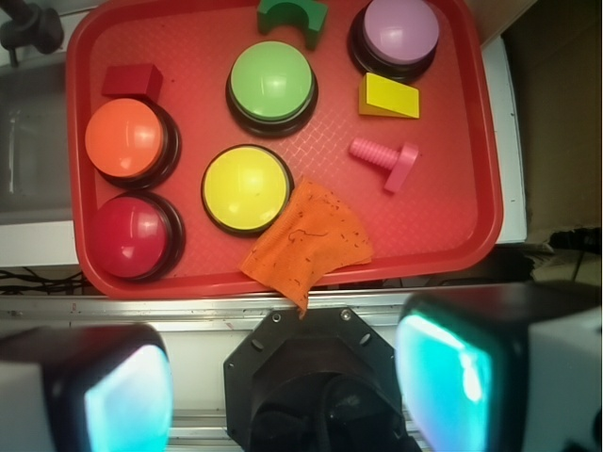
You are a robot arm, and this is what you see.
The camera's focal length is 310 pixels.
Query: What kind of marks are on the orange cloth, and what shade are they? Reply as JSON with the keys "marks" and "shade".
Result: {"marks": "small specks", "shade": "dark"}
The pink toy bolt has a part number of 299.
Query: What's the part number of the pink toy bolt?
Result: 299
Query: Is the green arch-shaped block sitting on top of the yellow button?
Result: No, it isn't.
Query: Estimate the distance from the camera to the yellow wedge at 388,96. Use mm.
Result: 302
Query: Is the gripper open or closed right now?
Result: It's open.
